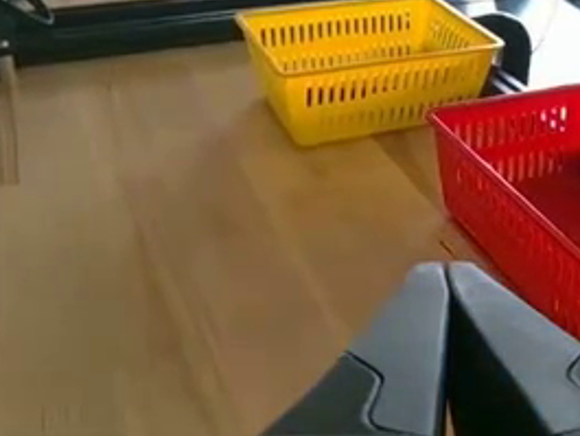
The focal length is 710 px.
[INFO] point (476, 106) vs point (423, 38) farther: Point (423, 38).
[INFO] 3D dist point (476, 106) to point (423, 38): 177 millimeters.
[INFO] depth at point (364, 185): 411 millimeters.
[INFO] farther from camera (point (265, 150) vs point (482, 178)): Point (265, 150).
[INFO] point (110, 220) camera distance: 391 millimeters.
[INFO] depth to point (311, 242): 370 millimeters.
